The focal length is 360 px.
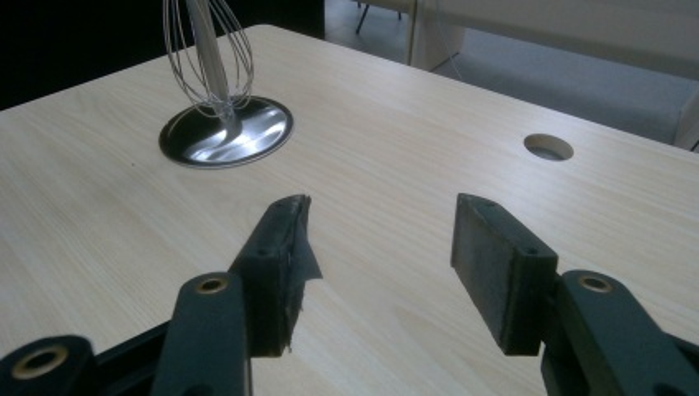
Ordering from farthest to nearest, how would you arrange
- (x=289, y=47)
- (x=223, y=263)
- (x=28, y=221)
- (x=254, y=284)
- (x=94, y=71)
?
(x=94, y=71) > (x=289, y=47) > (x=28, y=221) > (x=223, y=263) > (x=254, y=284)

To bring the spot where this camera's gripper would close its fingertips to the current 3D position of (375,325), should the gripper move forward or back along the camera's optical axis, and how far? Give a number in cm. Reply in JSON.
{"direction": "forward", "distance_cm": 12.3}

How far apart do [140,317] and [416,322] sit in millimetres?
185

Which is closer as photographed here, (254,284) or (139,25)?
(254,284)

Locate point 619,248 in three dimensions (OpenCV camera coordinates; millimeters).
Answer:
(214, 40, 281)

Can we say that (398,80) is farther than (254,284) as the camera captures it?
Yes

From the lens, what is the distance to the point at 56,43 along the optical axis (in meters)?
0.725

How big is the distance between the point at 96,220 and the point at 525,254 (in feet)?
1.130

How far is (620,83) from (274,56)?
7.116 feet

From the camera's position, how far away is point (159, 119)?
0.422 m

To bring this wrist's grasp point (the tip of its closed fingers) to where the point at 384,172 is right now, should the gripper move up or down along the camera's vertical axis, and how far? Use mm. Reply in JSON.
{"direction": "up", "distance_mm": 31}

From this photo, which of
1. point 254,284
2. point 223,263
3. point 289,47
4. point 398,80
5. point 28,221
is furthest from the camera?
point 289,47

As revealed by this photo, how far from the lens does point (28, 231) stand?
29.6 cm

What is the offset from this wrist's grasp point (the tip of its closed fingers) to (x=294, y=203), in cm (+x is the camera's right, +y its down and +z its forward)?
(-2.4, -0.5, -1.5)

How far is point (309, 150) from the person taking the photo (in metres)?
0.376

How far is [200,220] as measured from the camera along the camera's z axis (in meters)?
0.304

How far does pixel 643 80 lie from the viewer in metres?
1.982

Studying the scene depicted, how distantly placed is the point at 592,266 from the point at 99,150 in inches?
18.60

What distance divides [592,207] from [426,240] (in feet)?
0.518

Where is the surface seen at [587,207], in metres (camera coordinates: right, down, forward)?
(0.211, 0.008, 0.315)

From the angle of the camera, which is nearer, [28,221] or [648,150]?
[28,221]

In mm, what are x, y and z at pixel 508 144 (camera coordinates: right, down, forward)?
(171, -57, 384)

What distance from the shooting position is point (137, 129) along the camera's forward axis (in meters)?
0.407

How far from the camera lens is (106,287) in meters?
0.257

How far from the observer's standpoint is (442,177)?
0.345 m

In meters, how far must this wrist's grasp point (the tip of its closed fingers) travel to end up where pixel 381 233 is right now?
0.183

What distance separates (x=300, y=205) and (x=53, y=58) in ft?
3.002
